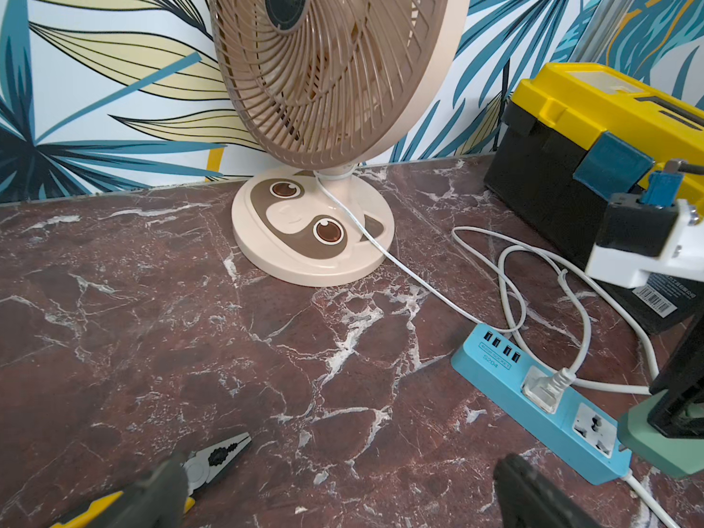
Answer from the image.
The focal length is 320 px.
<question>How far forward along the tool axis does the desk fan near (327,75) sit relative to the gripper's fingertips?</question>
<answer>Roughly 22.9 centimetres</answer>
<question>Shift needed to aim at the desk fan near (327,75), excluding any forward motion?</question>
<answer>Left 0.9 centimetres and up 11.2 centimetres</answer>
